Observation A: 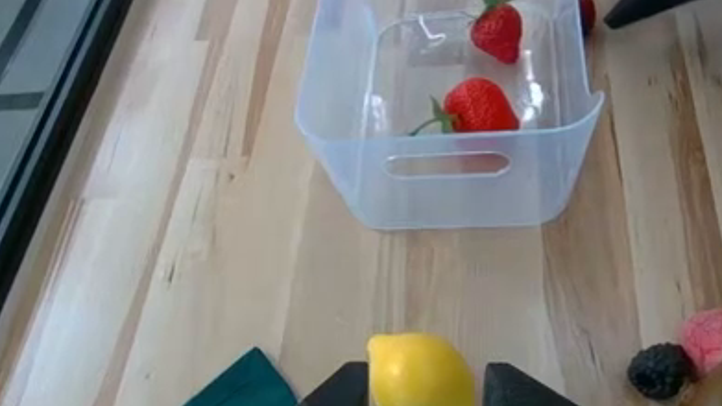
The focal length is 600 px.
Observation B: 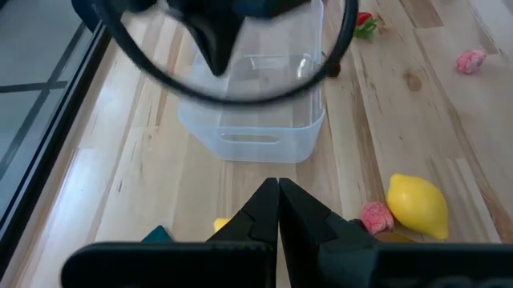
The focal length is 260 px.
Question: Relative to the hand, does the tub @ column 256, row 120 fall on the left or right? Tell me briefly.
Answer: Left, as far as I can tell.

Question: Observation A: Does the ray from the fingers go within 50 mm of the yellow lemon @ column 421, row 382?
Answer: no

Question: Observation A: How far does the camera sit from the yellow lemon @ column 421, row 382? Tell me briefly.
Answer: Estimated at 260 mm.

